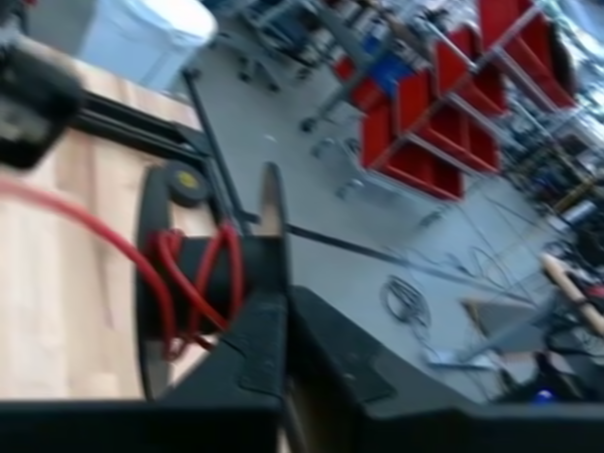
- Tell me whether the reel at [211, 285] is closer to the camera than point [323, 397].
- Nope
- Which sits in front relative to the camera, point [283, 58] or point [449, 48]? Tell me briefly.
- The closer one is point [449, 48].
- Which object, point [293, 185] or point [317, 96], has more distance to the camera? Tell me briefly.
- Point [317, 96], I'd say.
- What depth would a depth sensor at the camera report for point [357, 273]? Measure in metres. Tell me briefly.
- Its depth is about 2.66 meters.
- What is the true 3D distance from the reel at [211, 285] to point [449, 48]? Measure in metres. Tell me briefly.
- Close to 3.19 meters.
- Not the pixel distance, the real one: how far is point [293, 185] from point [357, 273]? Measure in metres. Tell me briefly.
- That's roughly 0.65 meters.
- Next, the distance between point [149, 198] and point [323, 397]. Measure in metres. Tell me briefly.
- Roughly 0.07 meters.
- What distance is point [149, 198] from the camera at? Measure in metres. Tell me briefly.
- That's 0.12 meters.
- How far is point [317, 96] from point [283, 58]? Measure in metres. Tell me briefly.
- That's roughly 0.47 meters.
